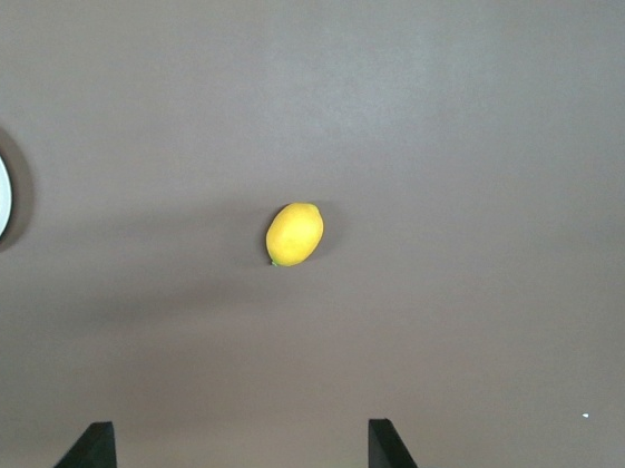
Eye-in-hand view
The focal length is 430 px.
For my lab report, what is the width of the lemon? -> ~6.9 centimeters
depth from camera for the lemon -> ~52.4 centimeters
